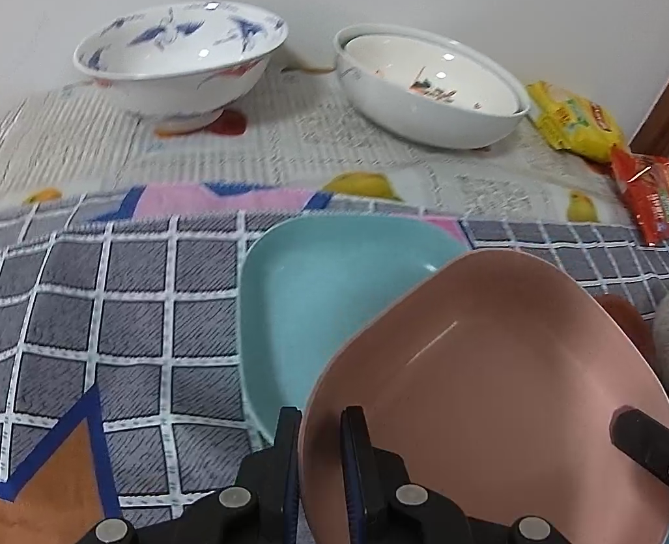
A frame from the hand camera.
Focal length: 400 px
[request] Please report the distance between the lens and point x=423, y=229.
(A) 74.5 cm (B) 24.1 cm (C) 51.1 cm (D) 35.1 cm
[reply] (B)
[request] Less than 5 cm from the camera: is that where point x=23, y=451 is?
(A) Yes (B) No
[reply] (B)
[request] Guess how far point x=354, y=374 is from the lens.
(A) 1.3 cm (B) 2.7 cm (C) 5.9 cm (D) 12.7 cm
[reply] (D)
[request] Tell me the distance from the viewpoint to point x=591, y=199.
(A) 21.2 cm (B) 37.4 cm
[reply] (B)
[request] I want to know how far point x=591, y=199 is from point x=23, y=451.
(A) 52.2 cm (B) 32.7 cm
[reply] (A)
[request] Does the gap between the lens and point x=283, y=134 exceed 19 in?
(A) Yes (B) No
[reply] (B)
